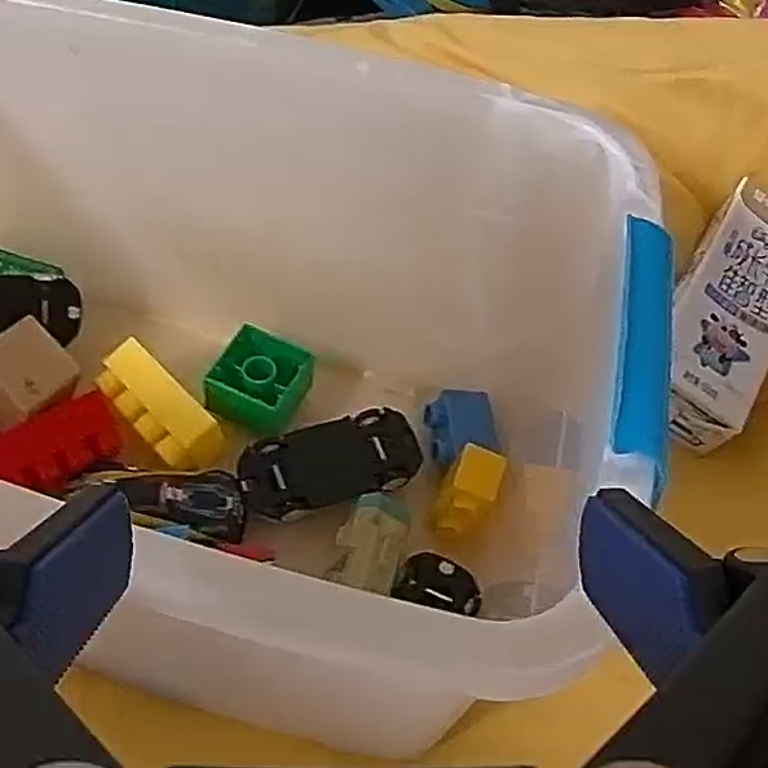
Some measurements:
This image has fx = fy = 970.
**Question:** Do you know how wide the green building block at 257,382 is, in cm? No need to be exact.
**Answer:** 4 cm.

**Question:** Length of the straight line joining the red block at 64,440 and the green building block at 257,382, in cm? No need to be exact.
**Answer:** 8 cm.

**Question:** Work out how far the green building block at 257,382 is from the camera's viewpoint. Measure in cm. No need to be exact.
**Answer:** 36 cm.

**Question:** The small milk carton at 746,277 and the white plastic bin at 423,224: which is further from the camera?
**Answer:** The small milk carton.

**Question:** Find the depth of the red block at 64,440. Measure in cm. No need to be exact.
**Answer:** 32 cm.

